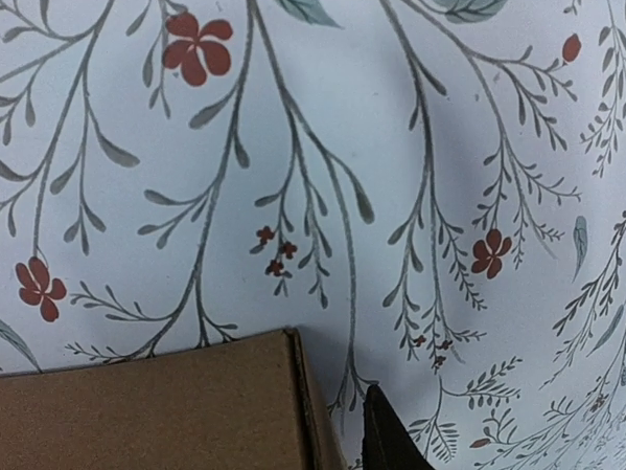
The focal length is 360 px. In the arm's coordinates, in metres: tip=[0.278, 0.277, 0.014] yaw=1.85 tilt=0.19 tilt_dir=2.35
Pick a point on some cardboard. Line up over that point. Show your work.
Cardboard: pixel (238, 404)
Going straight down, the gripper lands at: (327, 390)
Gap right in the image ≈ -0.023 m
Gap up in the image ≈ 0.021 m (measured parallel to the ground, though from here the point appears below the landing spot)
Image right, in the arm's axes = (cos(yaw), sin(yaw)) = (cos(1.85), sin(1.85)) = (-0.276, 0.961)
Image up, in the arm's axes = (-sin(yaw), cos(yaw)) = (-0.961, -0.276)
Move = gap right × image right + gap up × image up = -0.023 × (-0.276, 0.961) + 0.021 × (-0.961, -0.276) = (-0.014, -0.028) m
Target = tip + move = (0.278, 0.277) + (-0.014, -0.028) = (0.264, 0.249) m
Distance to move = √((-0.014)² + (-0.028)²) = 0.031 m
Lined up before moving (within 0.02 m)? 0.031 ≥ 0.02, so no
